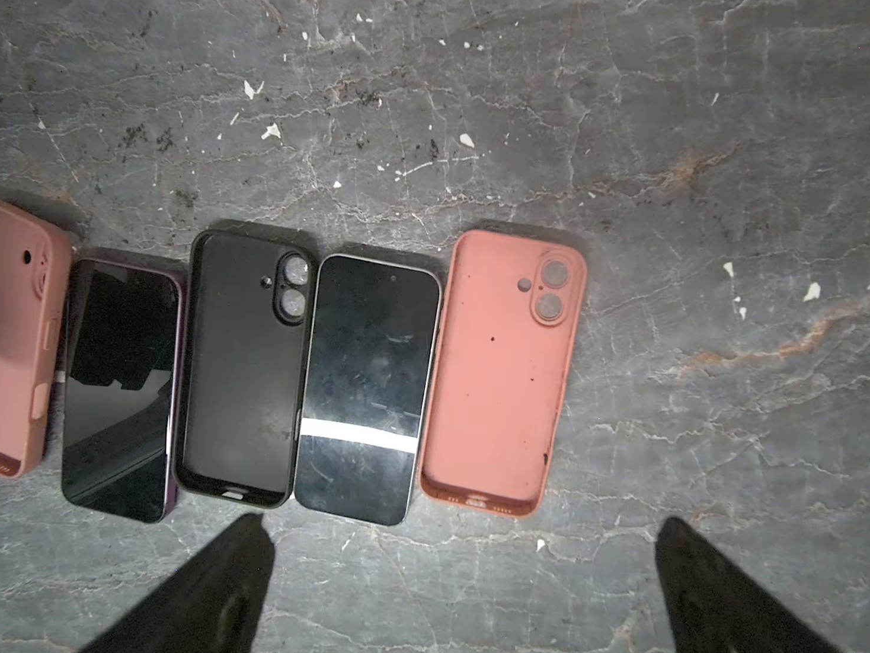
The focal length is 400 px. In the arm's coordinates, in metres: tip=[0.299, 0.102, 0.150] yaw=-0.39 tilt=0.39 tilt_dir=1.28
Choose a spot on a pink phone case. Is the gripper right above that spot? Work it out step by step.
Pink phone case: at (505, 352)
Where the gripper would land: (478, 379)
Error right in the image ~ 0.015 m
Error up in the image ~ 0.015 m
Image right, in the arm's axes = (cos(yaw), sin(yaw)) = (cos(-0.39), sin(-0.39)) = (0.925, -0.380)
Image up, in the arm's axes = (-sin(yaw), cos(yaw)) = (0.380, 0.925)
Move = error right * image right + error up * image up = 0.015 * (0.925, -0.380) + 0.015 * (0.380, 0.925) = (0.020, 0.008) m
Goal = tip + move = (0.299, 0.102) + (0.020, 0.008) = (0.319, 0.110) m
Distance to move = sqrt(0.020**2 + 0.008**2) = 0.022 m
Lined up (within 0.02 m)? 0.022 >= 0.02, so no
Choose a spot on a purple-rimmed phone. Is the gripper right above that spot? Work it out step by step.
Purple-rimmed phone: at (117, 381)
Where the gripper would land: (478, 379)
Error right in the image ~ -0.220 m
Error up in the image ~ -0.006 m
Image right, in the arm's axes = (cos(yaw), sin(yaw)) = (cos(-0.39), sin(-0.39)) = (0.925, -0.380)
Image up, in the arm's axes = (-sin(yaw), cos(yaw)) = (0.380, 0.925)
Move = error right * image right + error up * image up = -0.220 * (0.925, -0.380) + (-0.006) * (0.380, 0.925) = (-0.206, 0.078) m
Goal = tip + move = (0.299, 0.102) + (-0.206, 0.078) = (0.093, 0.180) m
Distance to move = sqrt((-0.206)**2 + 0.078**2) = 0.220 m
Lined up (within 0.02 m)? 0.220 >= 0.02, so no
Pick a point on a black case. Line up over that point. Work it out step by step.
Black case: at (244, 352)
Where the gripper would land: (478, 379)
Error right in the image ~ -0.140 m
Error up in the image ~ 0.013 m
Image right, in the arm's axes = (cos(yaw), sin(yaw)) = (cos(-0.39), sin(-0.39)) = (0.925, -0.380)
Image up, in the arm's axes = (-sin(yaw), cos(yaw)) = (0.380, 0.925)
Move = error right * image right + error up * image up = -0.140 * (0.925, -0.380) + 0.013 * (0.380, 0.925) = (-0.125, 0.065) m
Goal = tip + move = (0.299, 0.102) + (-0.125, 0.065) = (0.174, 0.167) m
Distance to move = sqrt((-0.125)**2 + 0.065**2) = 0.141 m
Already lined up (within 0.02 m)? 0.141 >= 0.02, so no
